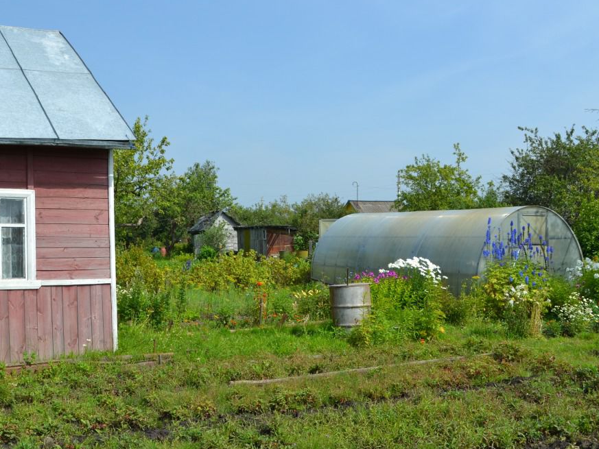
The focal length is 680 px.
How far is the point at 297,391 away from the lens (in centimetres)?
708

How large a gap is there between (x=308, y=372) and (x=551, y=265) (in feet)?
30.7

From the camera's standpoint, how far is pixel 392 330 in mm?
10876

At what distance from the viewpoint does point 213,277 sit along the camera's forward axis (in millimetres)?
18073

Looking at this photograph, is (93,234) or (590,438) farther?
(93,234)

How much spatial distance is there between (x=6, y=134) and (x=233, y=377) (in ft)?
14.5

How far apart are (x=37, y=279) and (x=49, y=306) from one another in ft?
1.36

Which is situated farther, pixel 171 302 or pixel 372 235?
pixel 372 235

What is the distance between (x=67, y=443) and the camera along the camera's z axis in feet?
18.3

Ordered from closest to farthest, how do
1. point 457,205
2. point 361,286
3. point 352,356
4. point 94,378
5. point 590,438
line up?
1. point 590,438
2. point 94,378
3. point 352,356
4. point 361,286
5. point 457,205

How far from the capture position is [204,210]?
2509 inches

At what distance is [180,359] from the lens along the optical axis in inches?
363

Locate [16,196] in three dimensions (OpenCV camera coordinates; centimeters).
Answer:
(-387, -38, 906)

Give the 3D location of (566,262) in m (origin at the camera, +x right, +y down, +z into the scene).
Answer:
(6.25, 0.91, 16.23)

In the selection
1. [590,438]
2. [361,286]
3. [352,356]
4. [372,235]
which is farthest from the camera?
[372,235]

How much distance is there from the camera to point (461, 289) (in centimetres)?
1433

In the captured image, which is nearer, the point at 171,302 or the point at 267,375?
the point at 267,375

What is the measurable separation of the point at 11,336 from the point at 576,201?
1994cm

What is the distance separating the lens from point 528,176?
122ft

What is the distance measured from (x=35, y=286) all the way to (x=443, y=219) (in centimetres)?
1036

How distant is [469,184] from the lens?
92.7ft

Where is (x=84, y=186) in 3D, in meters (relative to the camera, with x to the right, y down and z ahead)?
(-3.09, -0.55, 9.58)

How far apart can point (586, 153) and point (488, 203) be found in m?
5.46
